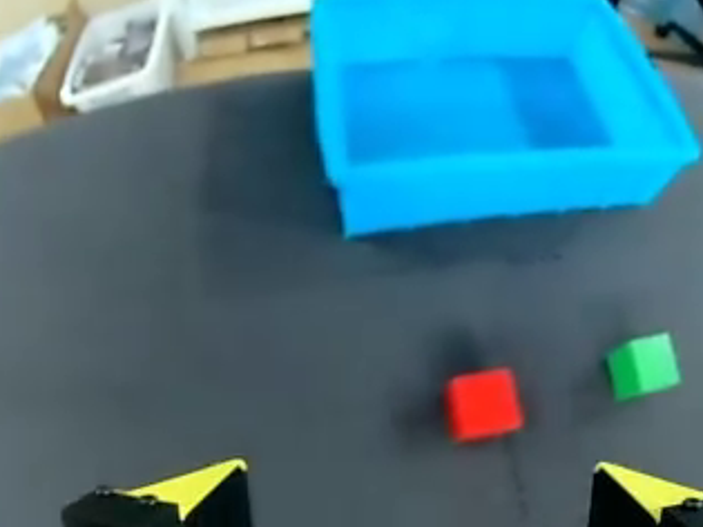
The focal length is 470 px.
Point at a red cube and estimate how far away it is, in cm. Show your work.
Location: (480, 398)
Endpoints: (449, 411), (517, 398)
Span in the image = sqrt((517 - 449)**2 + (411 - 398)**2) = 69 px
Physical span ~ 3.5 cm
Depth = focal length * physical span / span in the image = 470 * 3.5 / 69 = 23.8 cm
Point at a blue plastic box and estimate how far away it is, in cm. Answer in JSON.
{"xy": [472, 101], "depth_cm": 32.9}
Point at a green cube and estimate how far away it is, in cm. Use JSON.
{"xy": [646, 362], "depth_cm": 24.3}
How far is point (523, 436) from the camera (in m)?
0.251
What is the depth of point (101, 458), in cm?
21.6
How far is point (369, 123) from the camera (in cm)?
31.3
